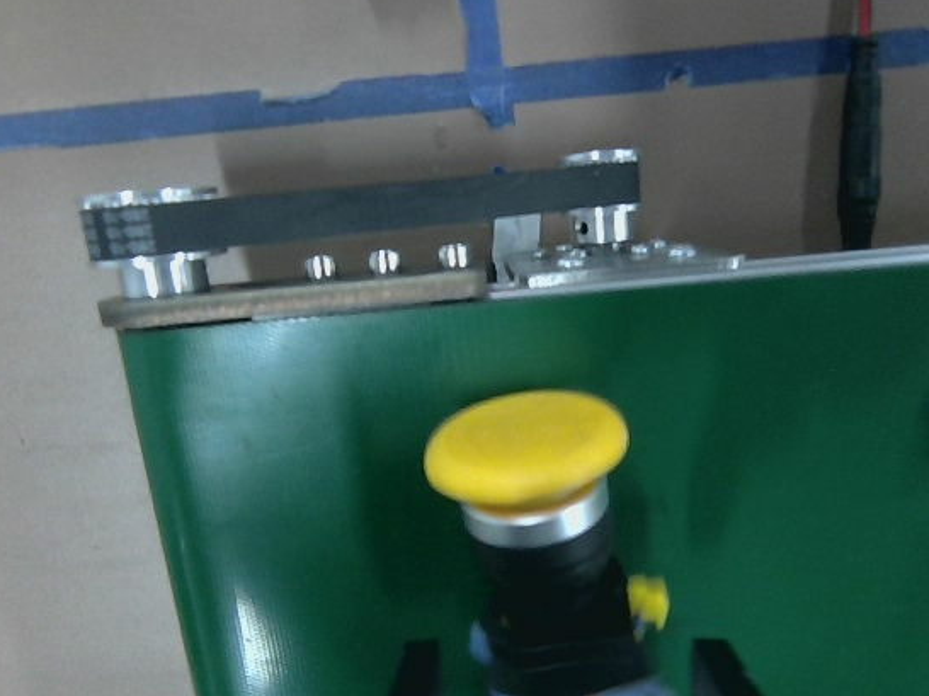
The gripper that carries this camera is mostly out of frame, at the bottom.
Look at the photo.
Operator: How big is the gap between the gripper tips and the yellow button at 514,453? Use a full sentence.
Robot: The yellow button at 514,453 lies roughly 48 millimeters from the fingertips.
